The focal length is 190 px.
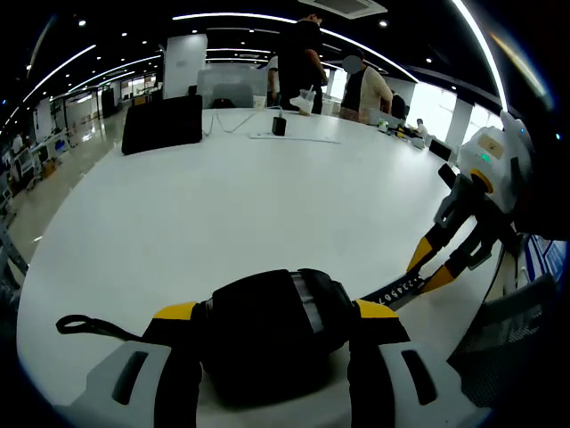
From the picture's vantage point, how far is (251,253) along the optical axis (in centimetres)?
18.8

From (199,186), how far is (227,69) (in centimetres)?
104.5

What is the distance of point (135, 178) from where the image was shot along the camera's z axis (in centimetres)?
26.5

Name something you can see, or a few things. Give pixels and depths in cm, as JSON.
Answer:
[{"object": "black tape case", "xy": [267, 343], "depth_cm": 5.8}]

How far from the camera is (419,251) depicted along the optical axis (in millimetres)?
172

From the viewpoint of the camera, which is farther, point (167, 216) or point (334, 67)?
point (334, 67)

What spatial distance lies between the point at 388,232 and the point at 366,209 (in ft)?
0.18

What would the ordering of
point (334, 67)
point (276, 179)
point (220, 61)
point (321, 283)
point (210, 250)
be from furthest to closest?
point (334, 67), point (220, 61), point (276, 179), point (210, 250), point (321, 283)

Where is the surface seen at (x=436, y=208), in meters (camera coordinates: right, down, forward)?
(0.379, -0.021, 0.345)

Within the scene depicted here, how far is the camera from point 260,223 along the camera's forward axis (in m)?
0.22

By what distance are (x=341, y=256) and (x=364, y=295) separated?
0.05 m

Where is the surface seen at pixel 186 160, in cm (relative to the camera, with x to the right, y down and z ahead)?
(-19.1, -11.2, 33.3)

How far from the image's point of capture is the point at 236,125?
571 millimetres

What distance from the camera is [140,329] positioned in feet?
0.34

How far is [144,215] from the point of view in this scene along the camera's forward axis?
20.3 cm

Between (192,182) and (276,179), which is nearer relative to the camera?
(192,182)

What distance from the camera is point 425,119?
3.55 meters

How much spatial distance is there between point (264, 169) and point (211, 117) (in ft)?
1.71
